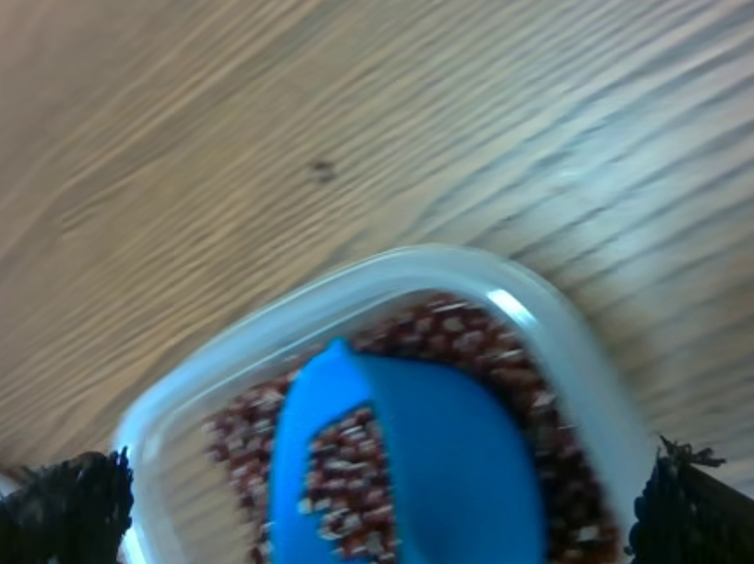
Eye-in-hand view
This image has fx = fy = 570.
Range to the blue scoop at 468,500? No need to be exact.
around 14 cm

Estimate the left/right move needed to align the gripper with the blue scoop at 468,500. No need to be exact.
right by 2 cm

Q: Based on the wrist camera image, which vertical direction must the end effector shift to point directly at the blue scoop at 468,500?
down

